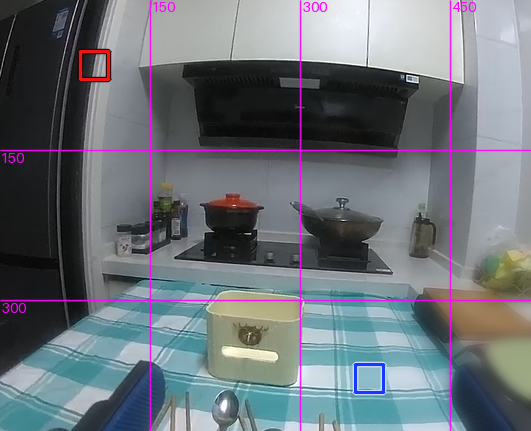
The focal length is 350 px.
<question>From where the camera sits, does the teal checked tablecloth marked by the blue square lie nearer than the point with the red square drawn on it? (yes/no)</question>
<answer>yes</answer>
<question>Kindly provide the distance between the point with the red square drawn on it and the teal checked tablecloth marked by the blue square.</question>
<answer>118.6cm</answer>
